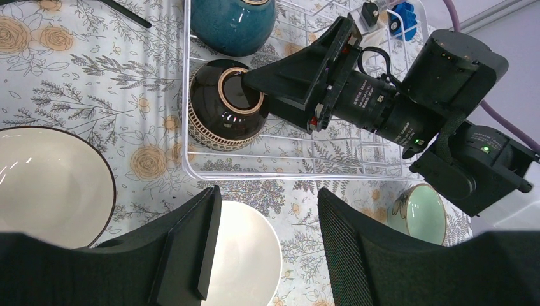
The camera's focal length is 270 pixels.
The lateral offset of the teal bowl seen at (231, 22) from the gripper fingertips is 4.4 cm to the left.
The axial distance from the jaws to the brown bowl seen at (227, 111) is 13.5 cm.
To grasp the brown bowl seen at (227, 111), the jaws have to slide left.
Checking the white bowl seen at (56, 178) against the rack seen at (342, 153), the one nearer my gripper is the white bowl.
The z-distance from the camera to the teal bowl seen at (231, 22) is 31.4 cm.
